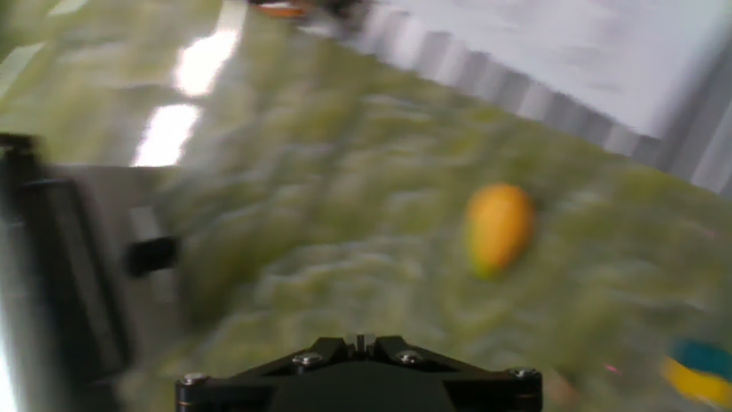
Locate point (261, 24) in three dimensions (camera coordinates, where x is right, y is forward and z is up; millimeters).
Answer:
(-97, 464, 158)

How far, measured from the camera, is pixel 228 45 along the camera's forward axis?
46.9 cm

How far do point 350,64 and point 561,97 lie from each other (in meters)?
0.182

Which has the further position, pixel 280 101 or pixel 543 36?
pixel 280 101

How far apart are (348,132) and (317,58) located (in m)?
0.070

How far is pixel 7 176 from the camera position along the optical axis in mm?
308

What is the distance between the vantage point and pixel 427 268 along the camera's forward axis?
457 millimetres

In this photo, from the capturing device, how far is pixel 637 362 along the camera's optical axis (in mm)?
443

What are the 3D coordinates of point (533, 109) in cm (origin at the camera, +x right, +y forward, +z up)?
(13.9, 44.0, 7.8)

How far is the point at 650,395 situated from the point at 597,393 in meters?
0.043

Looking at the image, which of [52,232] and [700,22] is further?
[700,22]

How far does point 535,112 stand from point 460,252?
135 mm

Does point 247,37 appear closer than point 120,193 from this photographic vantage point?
No

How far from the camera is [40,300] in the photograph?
0.304 m

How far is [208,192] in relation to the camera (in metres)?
0.476

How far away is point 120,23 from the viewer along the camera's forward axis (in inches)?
18.91

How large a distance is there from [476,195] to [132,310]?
292 mm

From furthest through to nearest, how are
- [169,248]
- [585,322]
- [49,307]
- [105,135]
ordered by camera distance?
[105,135], [585,322], [169,248], [49,307]

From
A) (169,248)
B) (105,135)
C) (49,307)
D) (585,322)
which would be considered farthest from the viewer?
(105,135)

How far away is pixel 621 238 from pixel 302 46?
321mm

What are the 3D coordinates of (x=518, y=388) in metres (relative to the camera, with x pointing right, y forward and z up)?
(0.034, 0.117, -0.042)

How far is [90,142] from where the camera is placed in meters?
0.487

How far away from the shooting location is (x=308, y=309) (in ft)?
1.542
